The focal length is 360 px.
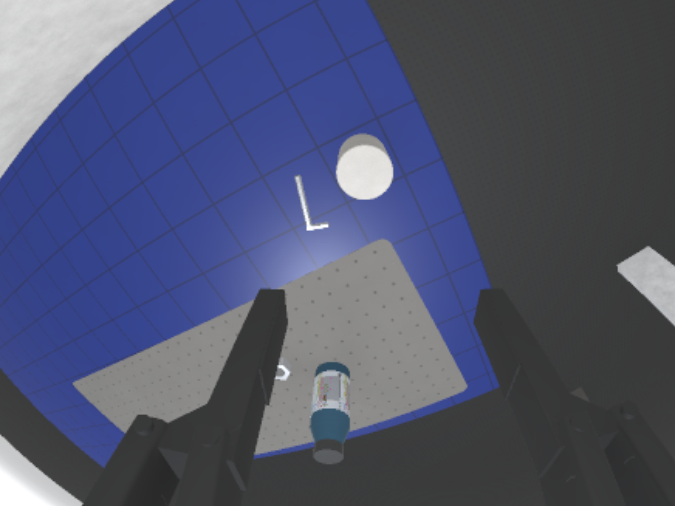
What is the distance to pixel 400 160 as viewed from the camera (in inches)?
12.23

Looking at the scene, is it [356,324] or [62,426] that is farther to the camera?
[62,426]

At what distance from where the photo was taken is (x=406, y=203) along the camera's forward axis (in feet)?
1.080

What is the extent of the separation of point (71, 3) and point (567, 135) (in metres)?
1.308

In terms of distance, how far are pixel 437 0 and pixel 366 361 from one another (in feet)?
3.223

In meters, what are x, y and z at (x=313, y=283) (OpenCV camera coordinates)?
(-0.025, 0.032, 0.372)

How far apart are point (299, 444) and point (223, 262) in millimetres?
329

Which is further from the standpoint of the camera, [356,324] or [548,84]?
[548,84]

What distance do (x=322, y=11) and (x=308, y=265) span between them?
23.7cm

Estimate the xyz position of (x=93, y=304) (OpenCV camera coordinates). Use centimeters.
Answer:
(-32.2, 7.2, 40.5)

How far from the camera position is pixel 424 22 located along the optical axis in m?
0.876

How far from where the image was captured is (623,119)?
3.118 feet

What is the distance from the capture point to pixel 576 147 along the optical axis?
1.015 meters

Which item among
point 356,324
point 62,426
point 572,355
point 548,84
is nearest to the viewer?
point 356,324

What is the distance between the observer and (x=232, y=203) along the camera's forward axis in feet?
1.099

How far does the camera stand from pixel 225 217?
0.342m

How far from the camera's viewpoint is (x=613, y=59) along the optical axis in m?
0.857

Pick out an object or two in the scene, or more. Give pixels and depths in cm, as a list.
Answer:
- hex key (305, 208): 33.0 cm
- cylinder (364, 167): 26.1 cm
- bottle (330, 412): 35.4 cm
- nut (285, 369): 41.3 cm
